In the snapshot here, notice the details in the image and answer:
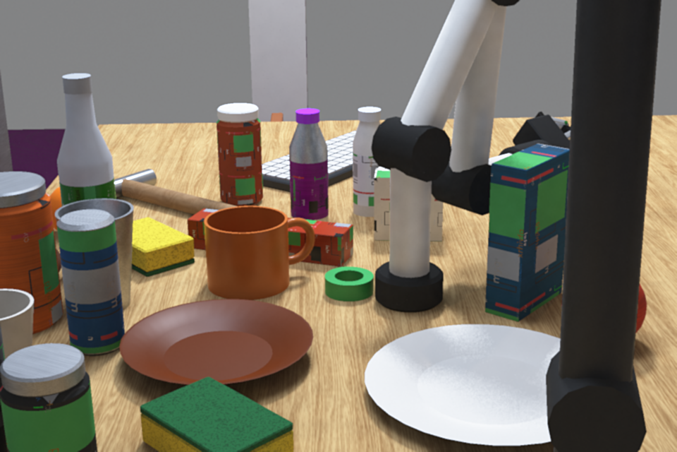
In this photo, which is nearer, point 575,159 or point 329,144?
point 575,159

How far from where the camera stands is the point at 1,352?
757mm

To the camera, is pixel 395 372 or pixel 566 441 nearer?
pixel 566 441

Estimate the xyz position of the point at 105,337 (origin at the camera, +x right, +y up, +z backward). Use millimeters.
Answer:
(-223, -107, -954)

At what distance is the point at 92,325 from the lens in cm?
94.6

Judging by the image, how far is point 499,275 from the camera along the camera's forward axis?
3.351 feet

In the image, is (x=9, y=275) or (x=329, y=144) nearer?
(x=9, y=275)

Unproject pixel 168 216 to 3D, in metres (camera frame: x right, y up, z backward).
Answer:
(-0.229, 0.013, -1.345)

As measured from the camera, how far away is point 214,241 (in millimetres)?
1072

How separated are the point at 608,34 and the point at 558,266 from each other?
1.879 feet

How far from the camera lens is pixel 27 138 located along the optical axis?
5.380 m

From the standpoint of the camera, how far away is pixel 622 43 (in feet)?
1.722

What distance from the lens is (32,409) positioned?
0.711m

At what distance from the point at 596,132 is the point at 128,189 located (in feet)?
3.162

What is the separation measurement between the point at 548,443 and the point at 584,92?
1.196 ft

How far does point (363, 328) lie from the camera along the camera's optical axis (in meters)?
1.014

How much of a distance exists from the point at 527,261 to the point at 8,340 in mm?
503

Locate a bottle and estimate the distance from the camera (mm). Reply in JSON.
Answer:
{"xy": [309, 169], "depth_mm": 1256}
